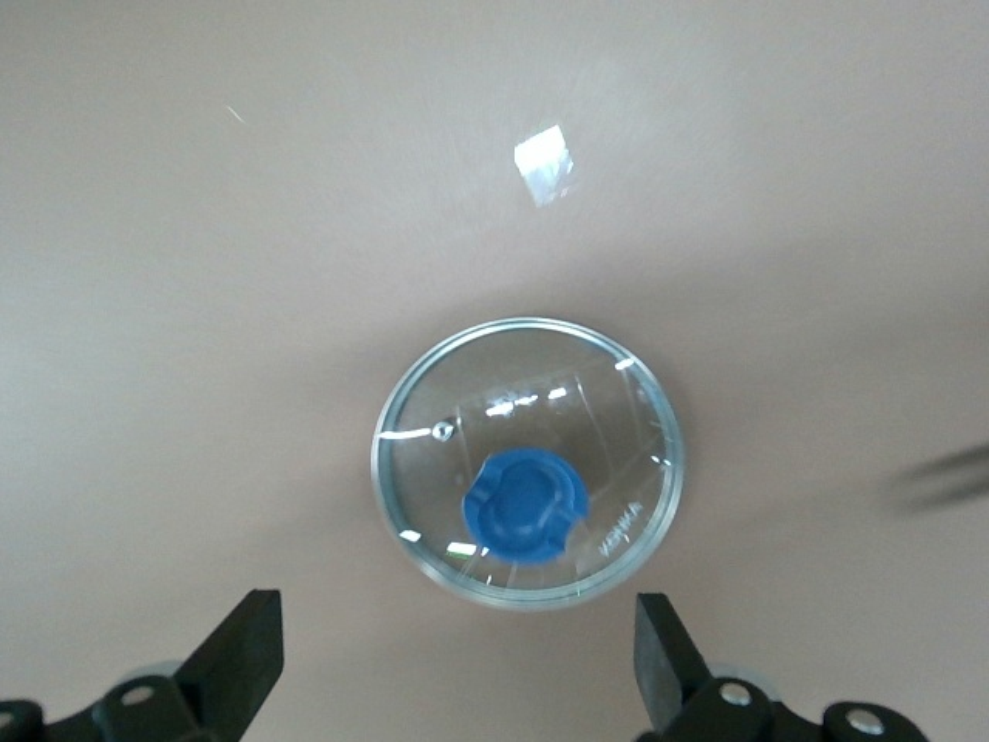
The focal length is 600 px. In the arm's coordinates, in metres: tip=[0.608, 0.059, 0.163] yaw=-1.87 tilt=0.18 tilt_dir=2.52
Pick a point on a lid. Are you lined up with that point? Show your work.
Lid: pixel (529, 461)
Where the gripper would land: (498, 409)
Gap right in the image ≈ 0.018 m
Gap up in the image ≈ -0.017 m
Image right, in the arm's axes = (cos(yaw), sin(yaw)) = (cos(-1.87), sin(-1.87)) = (-0.295, -0.956)
Image up, in the arm's axes = (-sin(yaw), cos(yaw)) = (0.956, -0.295)
Move = gap right × image right + gap up × image up = 0.018 × (-0.295, -0.956) + (-0.017) × (0.956, -0.295) = (-0.022, -0.012) m
New position = tip + move = (0.608, 0.059) + (-0.022, -0.012) = (0.586, 0.047) m
Length of the move = √((-0.022)² + (-0.012)²) = 0.025 m
Lined up (within 0.02 m)? 0.025 ≥ 0.02, so no
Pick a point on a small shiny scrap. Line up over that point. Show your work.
Small shiny scrap: pixel (541, 164)
Where the gripper would land: (498, 409)
Gap right in the image ≈ 0.025 m
Gap up in the image ≈ 0.128 m
Image right, in the arm's axes = (cos(yaw), sin(yaw)) = (cos(-1.87), sin(-1.87)) = (-0.295, -0.956)
Image up, in the arm's axes = (-sin(yaw), cos(yaw)) = (0.956, -0.295)
Move = gap right × image right + gap up × image up = 0.025 × (-0.295, -0.956) + 0.128 × (0.956, -0.295) = (0.115, -0.062) m
New position = tip + move = (0.608, 0.059) + (0.115, -0.062) = (0.723, -0.003) m
Length of the move = √(0.115² + (-0.062)²) = 0.131 m
Lined up before the move (within 0.02 m)? 0.131 ≥ 0.02, so no
